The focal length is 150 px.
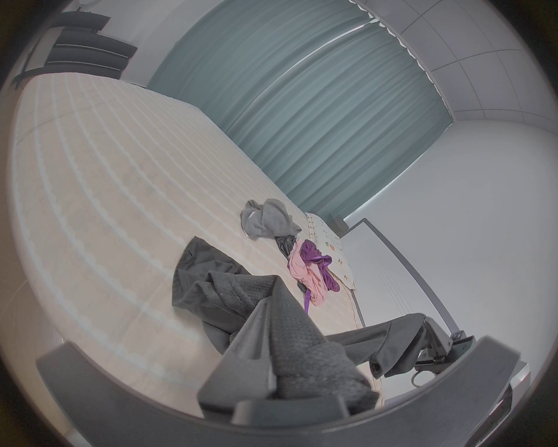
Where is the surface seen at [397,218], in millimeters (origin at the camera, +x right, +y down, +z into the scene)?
(1043, -38, 1111)

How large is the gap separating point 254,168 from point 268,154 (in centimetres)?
47.8

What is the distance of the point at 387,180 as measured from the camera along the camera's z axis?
1.532 meters

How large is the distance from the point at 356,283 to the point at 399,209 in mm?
807

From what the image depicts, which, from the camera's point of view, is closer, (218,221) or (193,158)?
(218,221)

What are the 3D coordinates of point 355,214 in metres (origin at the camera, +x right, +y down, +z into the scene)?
(0.913, -0.100, 1.661)

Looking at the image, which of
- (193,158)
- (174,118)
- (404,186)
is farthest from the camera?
(404,186)

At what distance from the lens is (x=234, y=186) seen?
66.6cm

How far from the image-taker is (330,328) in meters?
0.493

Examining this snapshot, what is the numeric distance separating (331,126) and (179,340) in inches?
72.38

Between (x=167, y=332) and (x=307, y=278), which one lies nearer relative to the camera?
(x=167, y=332)

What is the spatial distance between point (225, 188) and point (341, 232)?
4.389 ft

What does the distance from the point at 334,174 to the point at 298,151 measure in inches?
18.47

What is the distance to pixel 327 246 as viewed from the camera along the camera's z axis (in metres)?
0.933

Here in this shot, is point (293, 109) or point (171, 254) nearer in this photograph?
point (171, 254)

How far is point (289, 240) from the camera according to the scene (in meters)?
0.652

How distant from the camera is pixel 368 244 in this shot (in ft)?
3.810

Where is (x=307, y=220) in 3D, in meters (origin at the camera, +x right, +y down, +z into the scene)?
(0.264, -0.026, 1.341)

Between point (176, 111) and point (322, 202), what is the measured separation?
5.337ft

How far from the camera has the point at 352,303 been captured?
0.827m

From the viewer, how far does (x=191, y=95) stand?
1.305m

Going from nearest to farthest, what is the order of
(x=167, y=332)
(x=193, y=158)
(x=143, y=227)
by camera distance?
(x=167, y=332) → (x=143, y=227) → (x=193, y=158)

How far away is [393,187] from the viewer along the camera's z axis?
4.703 feet
